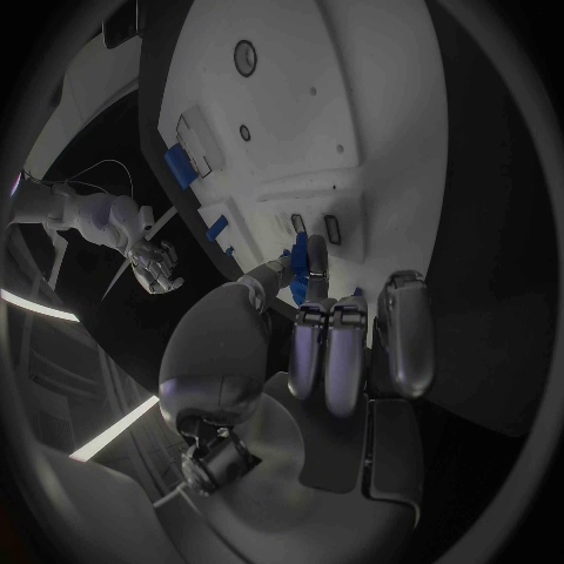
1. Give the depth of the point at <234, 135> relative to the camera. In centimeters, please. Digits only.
11.9
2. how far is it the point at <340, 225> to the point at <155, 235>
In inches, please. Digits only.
52.4
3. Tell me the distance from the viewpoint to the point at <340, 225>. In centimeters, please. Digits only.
11.5
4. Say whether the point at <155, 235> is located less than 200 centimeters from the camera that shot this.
yes
